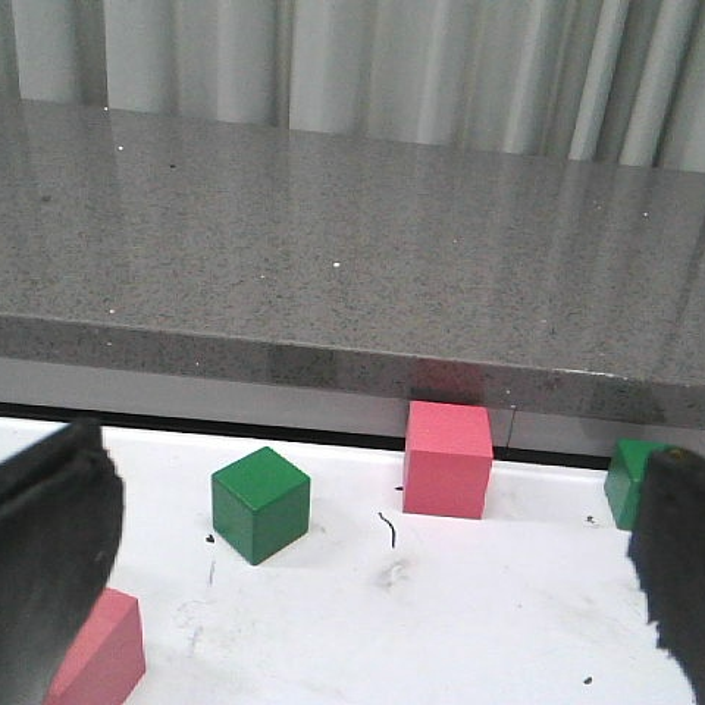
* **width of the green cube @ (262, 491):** 73 mm
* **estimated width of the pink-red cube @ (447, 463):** 60 mm
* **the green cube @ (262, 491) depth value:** 469 mm
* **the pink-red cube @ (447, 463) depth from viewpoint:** 508 mm
